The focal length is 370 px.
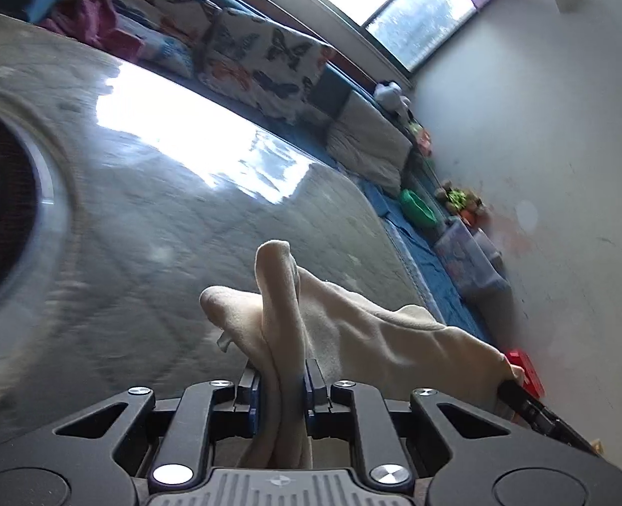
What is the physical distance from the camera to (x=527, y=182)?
6.508 ft

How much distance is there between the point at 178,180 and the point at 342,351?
0.720ft

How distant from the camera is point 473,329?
170.7cm

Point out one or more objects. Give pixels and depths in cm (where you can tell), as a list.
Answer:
- table (180, 186): 31.6 cm
- cream garment (379, 336)

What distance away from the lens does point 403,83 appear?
2869 mm

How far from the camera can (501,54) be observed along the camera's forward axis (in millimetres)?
2280

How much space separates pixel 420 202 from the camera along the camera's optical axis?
2.210m

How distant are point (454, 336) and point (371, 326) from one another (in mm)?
69

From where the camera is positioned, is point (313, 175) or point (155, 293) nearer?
point (155, 293)

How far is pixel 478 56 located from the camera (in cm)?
243.7

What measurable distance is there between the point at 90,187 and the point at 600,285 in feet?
6.986

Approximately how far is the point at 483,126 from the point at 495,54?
68.4cm

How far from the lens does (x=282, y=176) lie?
481mm

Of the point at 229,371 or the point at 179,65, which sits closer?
the point at 229,371

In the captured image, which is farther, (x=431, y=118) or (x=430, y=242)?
(x=431, y=118)

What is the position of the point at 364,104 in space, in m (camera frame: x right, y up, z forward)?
(0.324, 0.866, 2.043)

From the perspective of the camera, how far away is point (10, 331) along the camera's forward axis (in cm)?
13.4

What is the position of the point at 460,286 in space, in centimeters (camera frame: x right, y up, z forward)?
(81.6, -17.0, 190.8)
